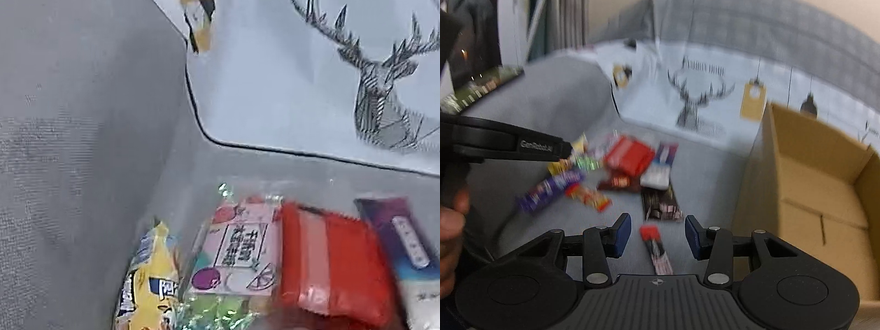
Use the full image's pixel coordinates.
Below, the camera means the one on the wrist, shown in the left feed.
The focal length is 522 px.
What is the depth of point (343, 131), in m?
0.441
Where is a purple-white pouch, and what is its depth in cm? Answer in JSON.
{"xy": [422, 278], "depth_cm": 28.7}
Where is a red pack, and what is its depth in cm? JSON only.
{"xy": [331, 263], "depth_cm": 28.0}
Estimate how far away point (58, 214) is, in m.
0.206
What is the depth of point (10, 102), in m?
0.188
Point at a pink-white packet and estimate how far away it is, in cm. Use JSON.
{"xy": [237, 253], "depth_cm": 30.0}
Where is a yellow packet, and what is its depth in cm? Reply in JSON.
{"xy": [146, 298], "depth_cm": 26.5}
